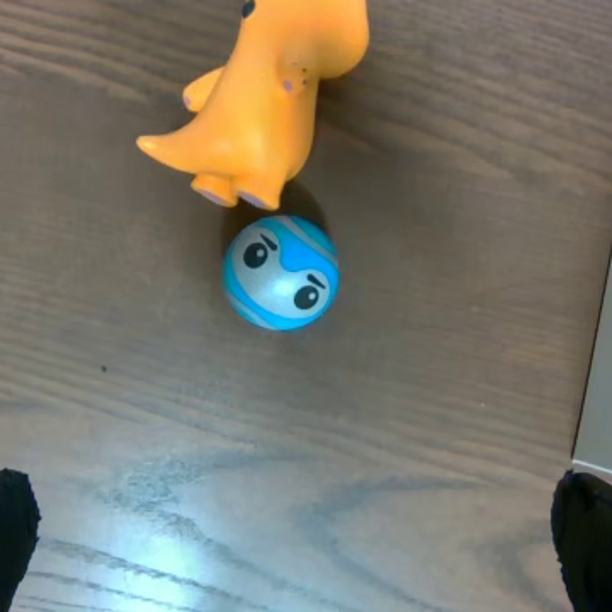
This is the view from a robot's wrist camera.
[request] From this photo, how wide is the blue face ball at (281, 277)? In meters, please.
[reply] 0.054 meters
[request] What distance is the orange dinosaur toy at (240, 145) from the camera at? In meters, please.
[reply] 0.263 meters
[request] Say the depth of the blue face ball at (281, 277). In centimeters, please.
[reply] 25.6 centimeters
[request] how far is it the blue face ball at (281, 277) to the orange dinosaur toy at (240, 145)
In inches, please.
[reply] 2.6 inches
